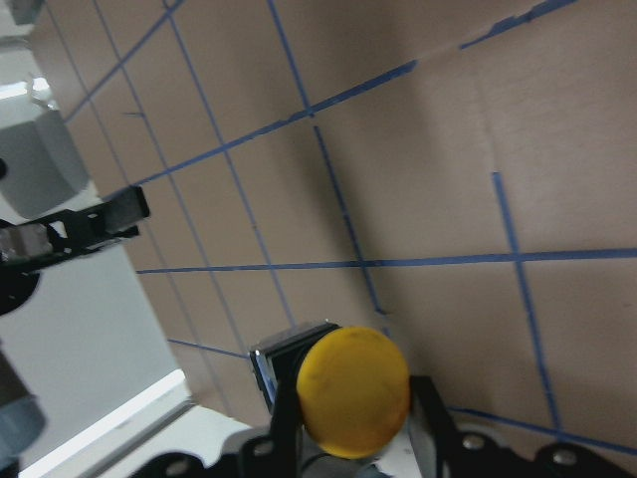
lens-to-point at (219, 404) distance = 1.39m
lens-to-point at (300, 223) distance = 0.77m
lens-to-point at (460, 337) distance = 0.64m
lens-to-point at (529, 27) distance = 0.42m
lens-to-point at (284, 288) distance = 0.89m
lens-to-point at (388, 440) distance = 0.14m
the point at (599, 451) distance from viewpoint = 0.56m
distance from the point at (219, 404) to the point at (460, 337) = 0.97m
